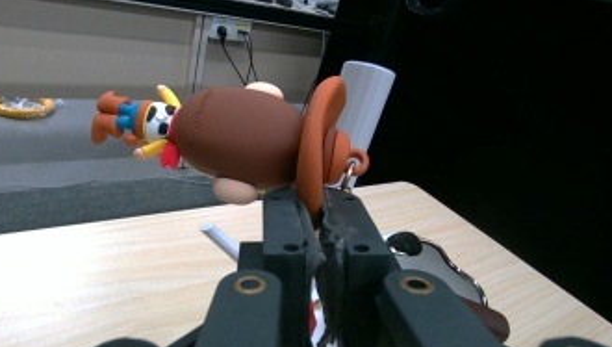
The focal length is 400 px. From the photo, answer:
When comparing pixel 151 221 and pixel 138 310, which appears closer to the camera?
pixel 138 310

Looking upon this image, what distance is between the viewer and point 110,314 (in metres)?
0.321

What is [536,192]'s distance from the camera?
3.434 feet

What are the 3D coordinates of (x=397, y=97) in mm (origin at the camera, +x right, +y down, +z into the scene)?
(300, -250, 1367)

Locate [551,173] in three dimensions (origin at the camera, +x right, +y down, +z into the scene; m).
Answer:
(0.594, 0.001, 1.019)

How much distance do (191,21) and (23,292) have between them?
133.5cm

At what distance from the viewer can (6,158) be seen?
151.2cm

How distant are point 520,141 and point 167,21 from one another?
119.1 centimetres

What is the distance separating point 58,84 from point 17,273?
4.065ft

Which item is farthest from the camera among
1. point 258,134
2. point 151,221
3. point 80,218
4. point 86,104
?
point 86,104

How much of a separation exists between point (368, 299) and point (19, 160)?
186.6 cm

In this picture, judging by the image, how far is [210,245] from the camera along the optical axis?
0.432m

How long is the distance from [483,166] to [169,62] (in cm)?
113.6

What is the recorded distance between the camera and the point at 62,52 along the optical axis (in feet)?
4.248

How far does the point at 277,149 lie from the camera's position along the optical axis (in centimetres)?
9.5

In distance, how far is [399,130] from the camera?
1.367m

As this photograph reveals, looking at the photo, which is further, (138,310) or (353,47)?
(353,47)

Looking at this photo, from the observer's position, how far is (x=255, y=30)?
158.3cm

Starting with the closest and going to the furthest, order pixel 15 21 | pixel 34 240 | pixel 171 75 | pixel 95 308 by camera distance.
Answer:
pixel 95 308, pixel 34 240, pixel 15 21, pixel 171 75

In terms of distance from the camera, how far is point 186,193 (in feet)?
5.505

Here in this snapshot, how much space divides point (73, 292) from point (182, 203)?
4.345 ft

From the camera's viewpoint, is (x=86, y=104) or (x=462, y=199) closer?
(x=462, y=199)

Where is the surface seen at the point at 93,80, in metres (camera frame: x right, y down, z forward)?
(-0.760, -0.332, 1.391)
